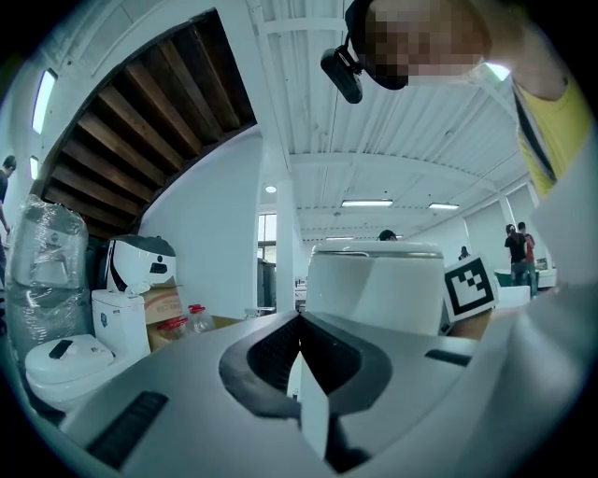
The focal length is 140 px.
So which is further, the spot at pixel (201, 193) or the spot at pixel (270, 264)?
The spot at pixel (270, 264)
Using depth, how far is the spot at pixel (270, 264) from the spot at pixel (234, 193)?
1.19 metres
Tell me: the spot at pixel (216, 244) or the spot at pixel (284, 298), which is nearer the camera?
The spot at pixel (216, 244)
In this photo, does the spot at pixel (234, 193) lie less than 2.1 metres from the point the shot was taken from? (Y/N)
Y
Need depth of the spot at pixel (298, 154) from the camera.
2.08 metres
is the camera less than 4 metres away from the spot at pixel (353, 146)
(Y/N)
Y
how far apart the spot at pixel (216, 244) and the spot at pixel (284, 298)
1.23 metres
